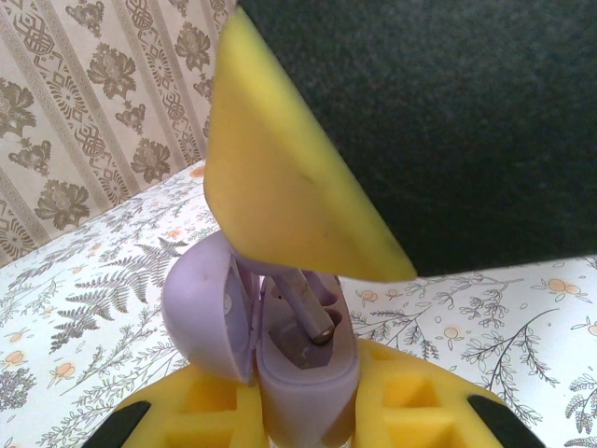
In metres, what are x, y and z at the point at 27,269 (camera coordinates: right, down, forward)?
(-0.316, 0.052, 0.415)

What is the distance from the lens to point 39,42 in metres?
0.435

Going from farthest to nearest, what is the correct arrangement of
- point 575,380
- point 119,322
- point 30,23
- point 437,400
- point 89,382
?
1. point 30,23
2. point 119,322
3. point 89,382
4. point 575,380
5. point 437,400

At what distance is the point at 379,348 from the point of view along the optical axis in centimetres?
8.0

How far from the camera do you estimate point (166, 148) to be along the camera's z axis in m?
0.593

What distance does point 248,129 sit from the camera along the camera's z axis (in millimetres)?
42

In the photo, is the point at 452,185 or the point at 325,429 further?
the point at 325,429

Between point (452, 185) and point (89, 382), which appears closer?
point (452, 185)

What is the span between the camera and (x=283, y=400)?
6.4cm

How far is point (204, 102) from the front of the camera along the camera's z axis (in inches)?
24.69

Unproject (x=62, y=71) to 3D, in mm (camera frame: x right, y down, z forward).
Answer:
(-305, -196, 459)

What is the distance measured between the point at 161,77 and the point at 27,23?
172 millimetres

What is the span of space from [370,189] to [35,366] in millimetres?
358

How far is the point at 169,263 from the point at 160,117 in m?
0.299

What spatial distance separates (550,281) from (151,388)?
0.987 feet

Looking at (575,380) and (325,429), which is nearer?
(325,429)

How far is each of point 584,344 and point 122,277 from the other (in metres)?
0.390

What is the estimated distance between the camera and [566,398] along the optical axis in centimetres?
20.5

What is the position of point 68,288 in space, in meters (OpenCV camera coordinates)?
(-0.240, 0.066, 0.371)

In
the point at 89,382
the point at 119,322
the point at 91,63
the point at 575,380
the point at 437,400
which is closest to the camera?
the point at 437,400

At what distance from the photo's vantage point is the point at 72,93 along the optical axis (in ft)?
1.550

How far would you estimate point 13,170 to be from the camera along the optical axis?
44.5 centimetres

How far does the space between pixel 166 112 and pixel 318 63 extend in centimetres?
60.8
